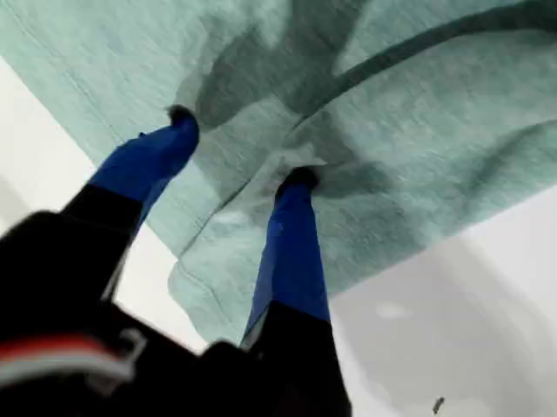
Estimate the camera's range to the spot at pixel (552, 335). Somewhere near 13.9 cm.
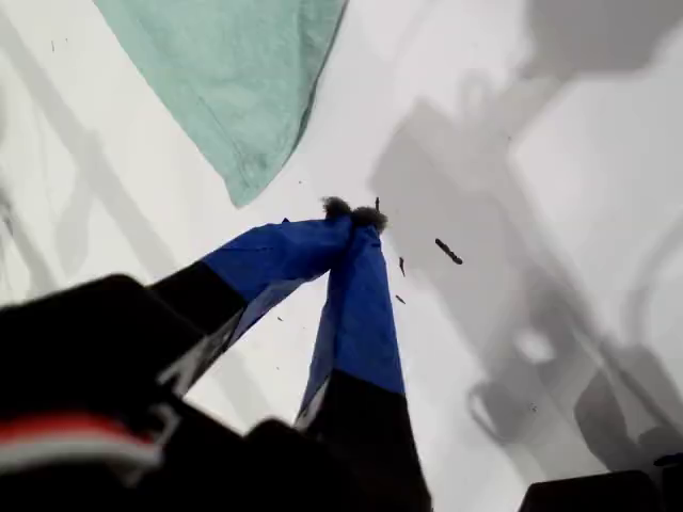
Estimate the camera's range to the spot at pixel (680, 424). Somewhere near 19.8 cm.
